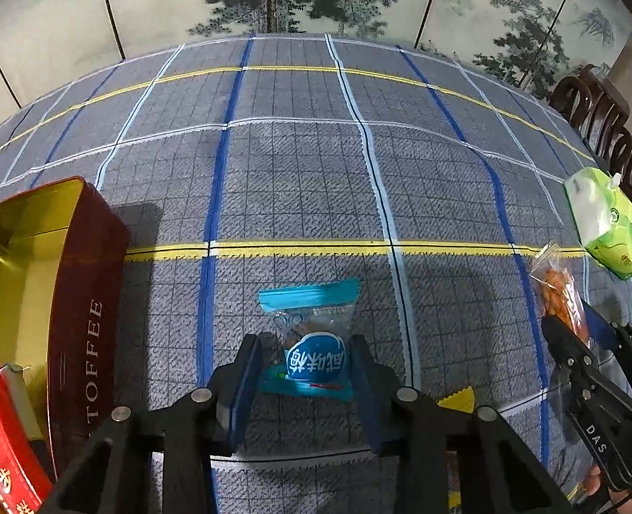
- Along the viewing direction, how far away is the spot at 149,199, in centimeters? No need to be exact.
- Around 15 centimeters.
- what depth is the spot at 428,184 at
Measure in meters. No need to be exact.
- 0.18 meters from the camera.
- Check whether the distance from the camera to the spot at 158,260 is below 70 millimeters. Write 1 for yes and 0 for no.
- 0
